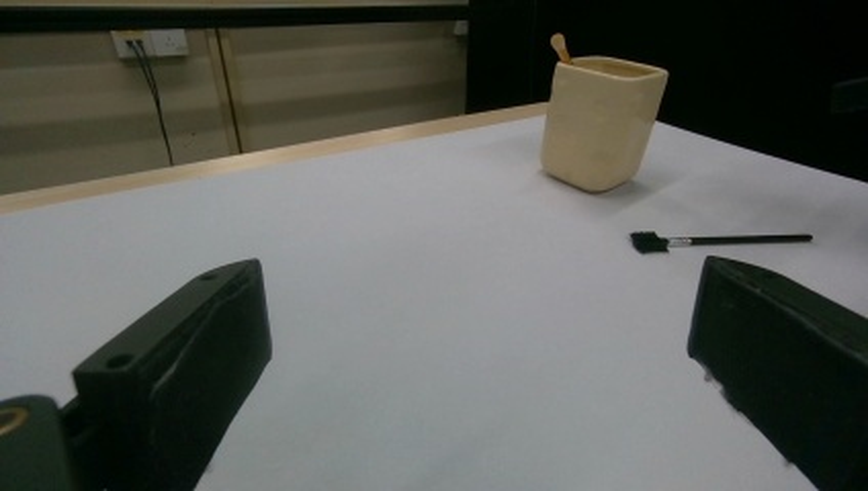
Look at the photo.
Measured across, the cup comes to 10 cm.
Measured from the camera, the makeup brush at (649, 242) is 36 cm away.
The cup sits 38 cm from the camera.
